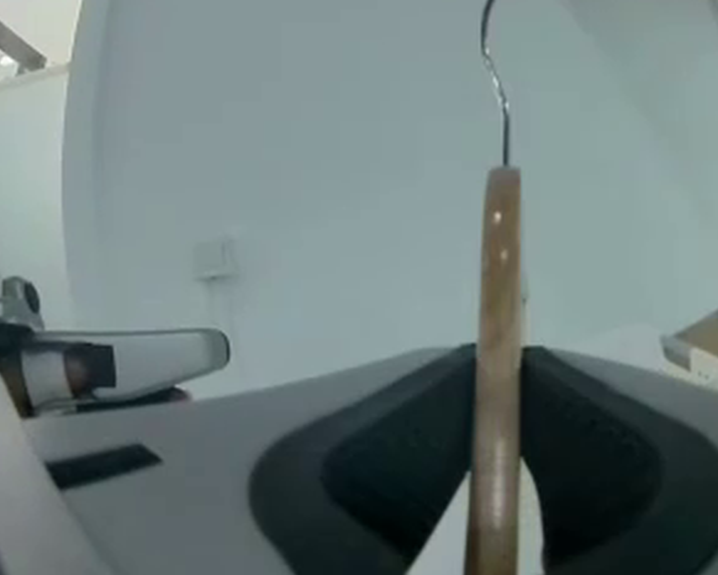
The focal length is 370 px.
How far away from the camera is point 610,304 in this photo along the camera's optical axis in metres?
0.890

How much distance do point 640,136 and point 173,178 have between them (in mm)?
1285

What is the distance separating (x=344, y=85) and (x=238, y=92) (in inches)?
10.05

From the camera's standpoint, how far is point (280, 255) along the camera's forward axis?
87.9cm

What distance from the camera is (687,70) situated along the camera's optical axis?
0.803m

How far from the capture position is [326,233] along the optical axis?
0.872m

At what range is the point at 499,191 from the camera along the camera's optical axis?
0.112m

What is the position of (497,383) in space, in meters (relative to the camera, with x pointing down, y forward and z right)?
(0.029, 0.103, 0.037)

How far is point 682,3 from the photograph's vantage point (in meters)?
0.767

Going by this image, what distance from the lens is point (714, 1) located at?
0.750m

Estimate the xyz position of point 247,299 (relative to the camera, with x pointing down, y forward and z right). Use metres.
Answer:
(0.032, 0.888, -0.244)

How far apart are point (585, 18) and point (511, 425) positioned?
1.261 m

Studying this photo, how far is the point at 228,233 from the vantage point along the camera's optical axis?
0.876m

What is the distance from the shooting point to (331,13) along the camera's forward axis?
80.8 centimetres

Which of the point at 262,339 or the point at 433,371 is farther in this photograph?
the point at 262,339

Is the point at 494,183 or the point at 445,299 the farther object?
the point at 445,299

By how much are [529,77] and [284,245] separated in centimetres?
76.3

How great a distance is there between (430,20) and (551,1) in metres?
0.420

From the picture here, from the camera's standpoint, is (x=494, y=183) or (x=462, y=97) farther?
(x=462, y=97)

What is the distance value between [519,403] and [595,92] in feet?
3.654

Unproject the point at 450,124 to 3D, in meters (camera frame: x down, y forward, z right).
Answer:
(-0.394, 0.838, 0.208)
